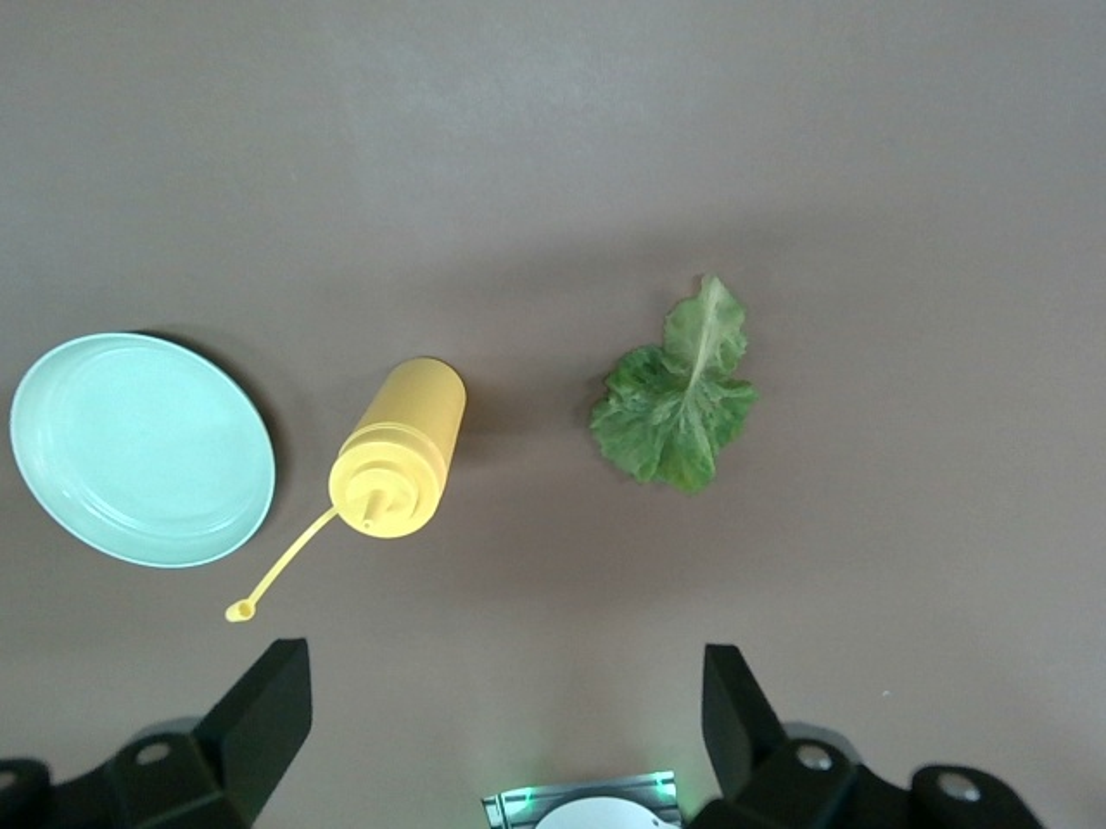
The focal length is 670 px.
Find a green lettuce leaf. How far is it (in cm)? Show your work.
Location: (674, 406)
Endpoints: (619, 467), (746, 340)
Span in pixels = sqrt((746 - 619)^2 + (467 - 340)^2) = 180 px
Physical span: about 13.9 cm
Depth = focal length * physical span / span in pixels = 670 * 13.9 / 180 = 51.7 cm
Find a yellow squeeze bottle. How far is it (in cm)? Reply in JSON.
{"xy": [389, 474], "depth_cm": 36.1}
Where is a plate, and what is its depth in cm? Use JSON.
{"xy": [144, 448], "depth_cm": 53.1}
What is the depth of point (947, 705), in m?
0.65
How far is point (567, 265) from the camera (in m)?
0.49
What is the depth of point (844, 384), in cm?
52.5
